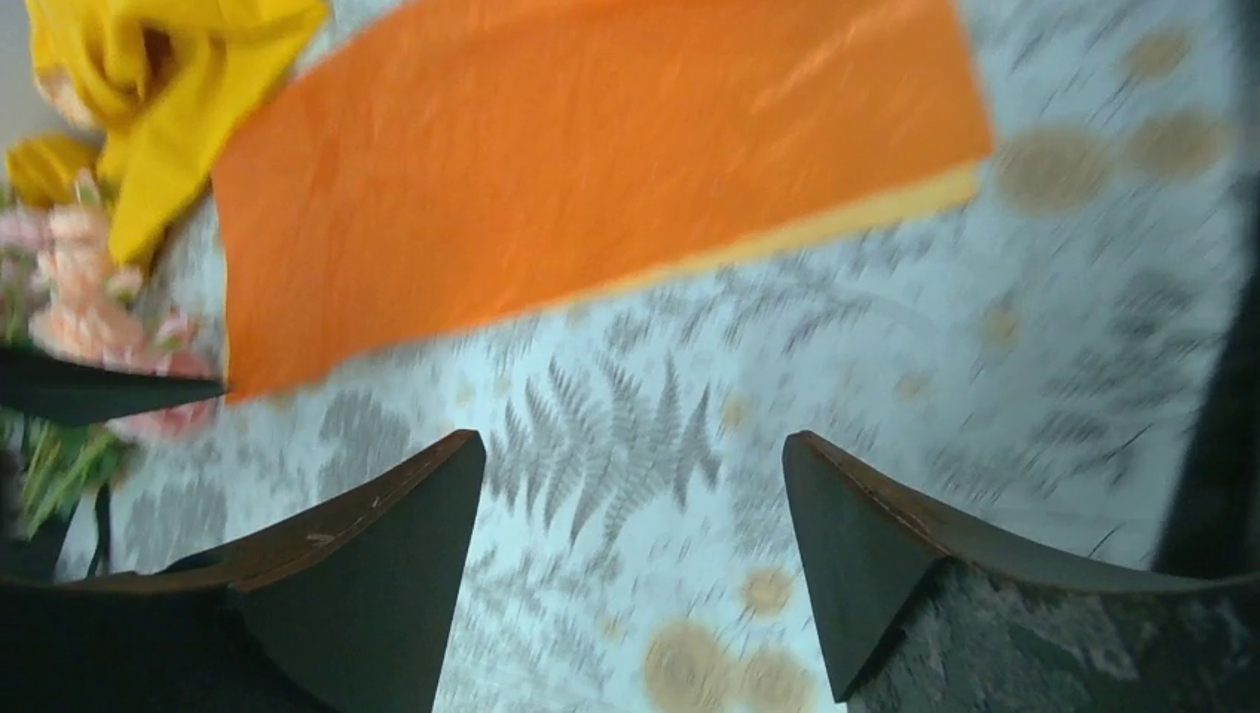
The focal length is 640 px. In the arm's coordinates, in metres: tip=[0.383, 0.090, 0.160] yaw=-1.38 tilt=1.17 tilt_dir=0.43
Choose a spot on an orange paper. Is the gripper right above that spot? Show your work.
Orange paper: at (531, 149)
Going straight down, the gripper lands at: (809, 474)
Gap right in the image ~ -0.152 m
Gap up in the image ~ 0.198 m
Image right, in the arm's axes = (cos(yaw), sin(yaw)) = (cos(-1.38), sin(-1.38)) = (0.190, -0.982)
Image up, in the arm's axes = (-sin(yaw), cos(yaw)) = (0.982, 0.190)
Move = gap right * image right + gap up * image up = -0.152 * (0.190, -0.982) + 0.198 * (0.982, 0.190) = (0.166, 0.187) m
Goal = tip + move = (0.383, 0.090) + (0.166, 0.187) = (0.549, 0.277) m
Distance to move = sqrt(0.166**2 + 0.187**2) = 0.250 m
Lined up (within 0.02 m)? 0.250 >= 0.02, so no
